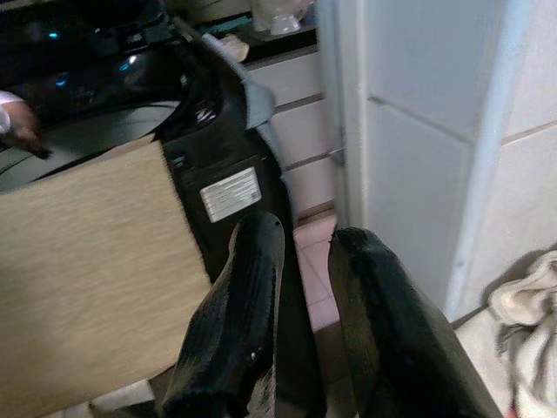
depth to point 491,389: 259 mm
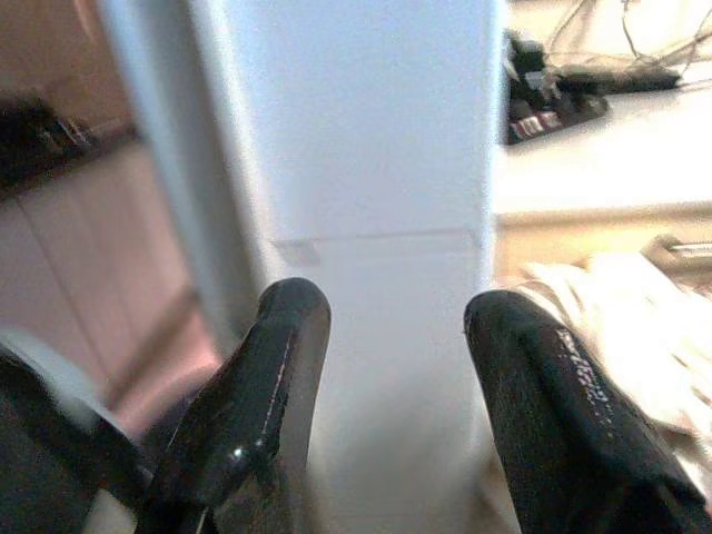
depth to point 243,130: 227 mm
